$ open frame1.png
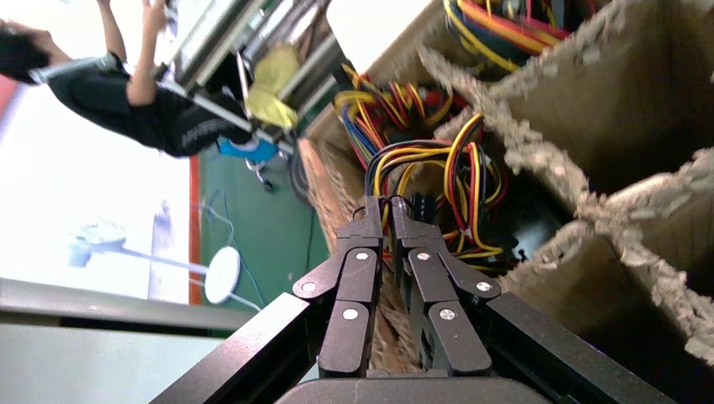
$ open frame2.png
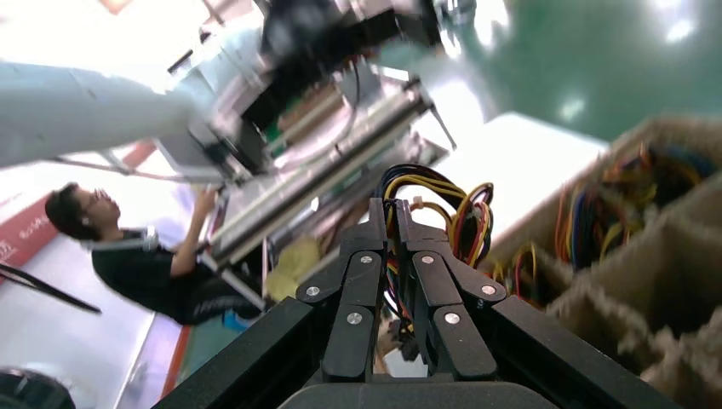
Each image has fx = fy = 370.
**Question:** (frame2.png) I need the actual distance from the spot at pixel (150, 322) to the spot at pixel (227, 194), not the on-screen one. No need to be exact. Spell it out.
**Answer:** six feet

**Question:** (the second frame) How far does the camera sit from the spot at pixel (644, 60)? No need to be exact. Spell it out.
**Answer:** seven feet

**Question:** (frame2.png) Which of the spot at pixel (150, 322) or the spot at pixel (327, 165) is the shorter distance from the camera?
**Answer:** the spot at pixel (327, 165)

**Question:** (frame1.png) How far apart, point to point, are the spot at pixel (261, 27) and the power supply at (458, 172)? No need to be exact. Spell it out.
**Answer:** seven feet

